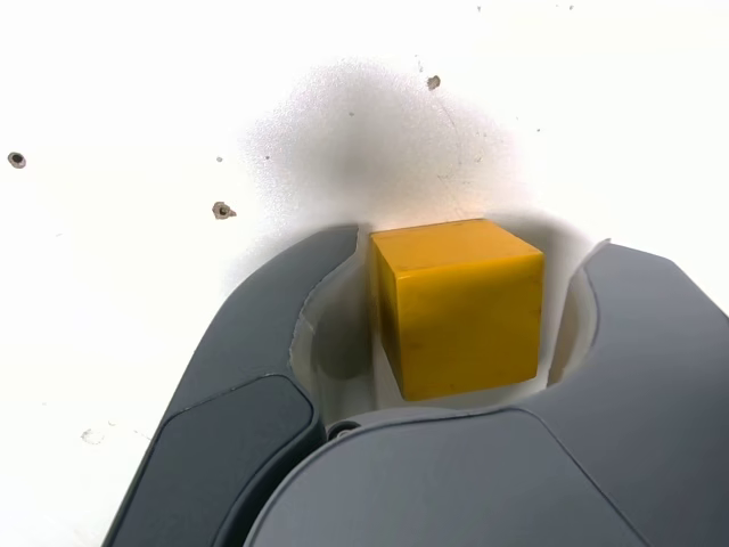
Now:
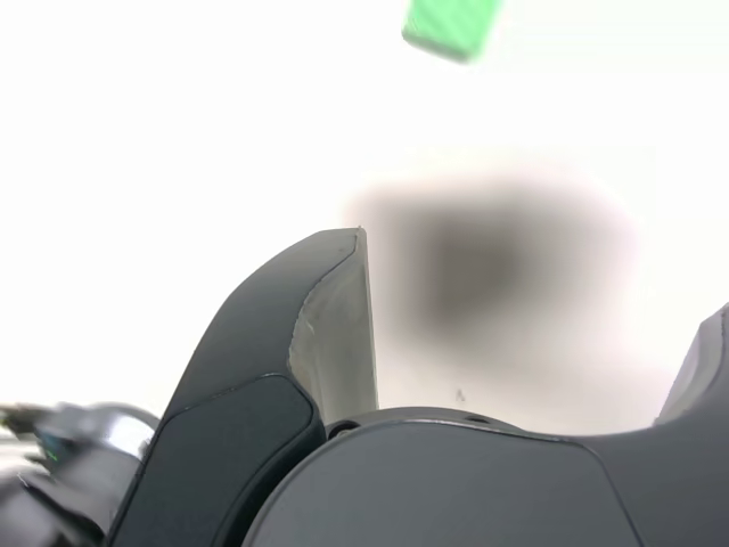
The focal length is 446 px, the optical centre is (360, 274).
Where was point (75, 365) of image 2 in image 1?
out of view
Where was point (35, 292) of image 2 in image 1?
out of view
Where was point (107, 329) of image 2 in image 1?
out of view
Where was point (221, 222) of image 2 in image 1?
out of view
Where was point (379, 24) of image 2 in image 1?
out of view
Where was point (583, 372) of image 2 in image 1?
out of view
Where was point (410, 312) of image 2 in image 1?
out of view
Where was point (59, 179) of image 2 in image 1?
out of view
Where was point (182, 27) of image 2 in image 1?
out of view
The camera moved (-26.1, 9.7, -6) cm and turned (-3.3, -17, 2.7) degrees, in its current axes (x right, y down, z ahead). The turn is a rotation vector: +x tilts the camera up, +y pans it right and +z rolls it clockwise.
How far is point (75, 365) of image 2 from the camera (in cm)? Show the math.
Match in image 1: out of view, so can't triangulate
Estimated depth ≈ 34.8 cm
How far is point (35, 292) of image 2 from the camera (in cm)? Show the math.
Match in image 1: out of view, so can't triangulate
Estimated depth ≈ 32.3 cm
